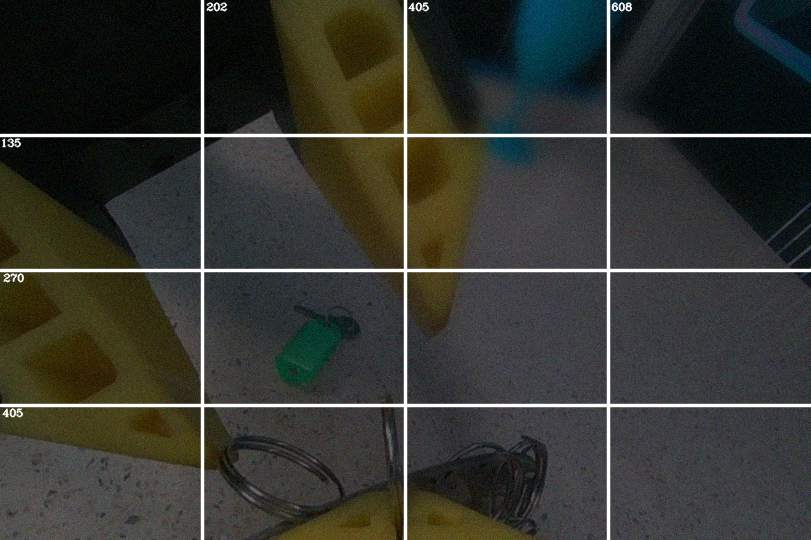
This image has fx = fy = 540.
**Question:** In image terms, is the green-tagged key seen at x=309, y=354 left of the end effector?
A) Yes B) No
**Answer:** A

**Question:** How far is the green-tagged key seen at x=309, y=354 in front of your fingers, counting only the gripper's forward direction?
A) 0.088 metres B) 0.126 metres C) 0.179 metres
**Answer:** C

